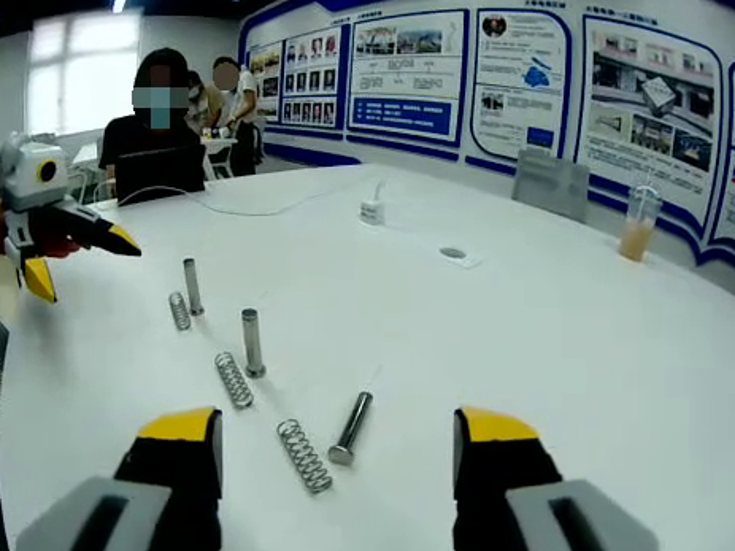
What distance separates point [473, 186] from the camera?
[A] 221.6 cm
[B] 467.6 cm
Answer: A
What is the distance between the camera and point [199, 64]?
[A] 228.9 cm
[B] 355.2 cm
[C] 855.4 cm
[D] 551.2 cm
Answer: B
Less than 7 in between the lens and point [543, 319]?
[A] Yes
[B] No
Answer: B
